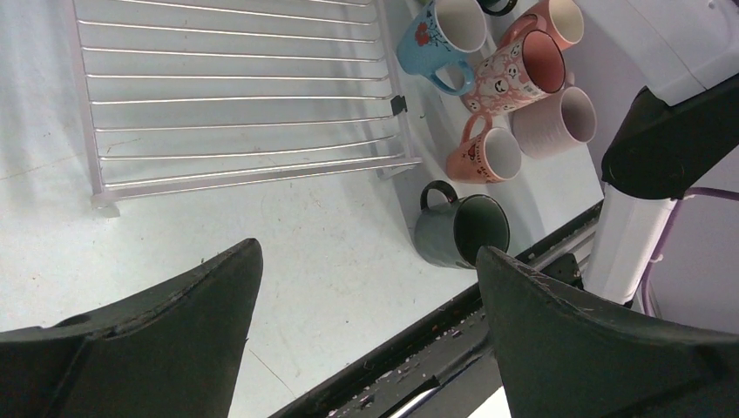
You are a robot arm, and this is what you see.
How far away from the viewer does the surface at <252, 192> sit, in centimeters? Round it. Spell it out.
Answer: Forty-one centimetres.
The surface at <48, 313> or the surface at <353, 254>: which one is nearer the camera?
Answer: The surface at <48, 313>.
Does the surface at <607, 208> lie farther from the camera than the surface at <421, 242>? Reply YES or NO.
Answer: NO.
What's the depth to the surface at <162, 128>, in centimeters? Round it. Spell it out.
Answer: Thirty-seven centimetres.
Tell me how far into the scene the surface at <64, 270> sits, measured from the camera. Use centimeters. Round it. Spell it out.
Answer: Thirty-two centimetres.
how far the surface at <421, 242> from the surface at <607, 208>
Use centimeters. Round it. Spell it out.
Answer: Twenty-one centimetres.
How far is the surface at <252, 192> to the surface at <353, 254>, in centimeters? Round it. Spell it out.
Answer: Fourteen centimetres.
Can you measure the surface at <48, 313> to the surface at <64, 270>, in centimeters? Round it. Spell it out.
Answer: Four centimetres.
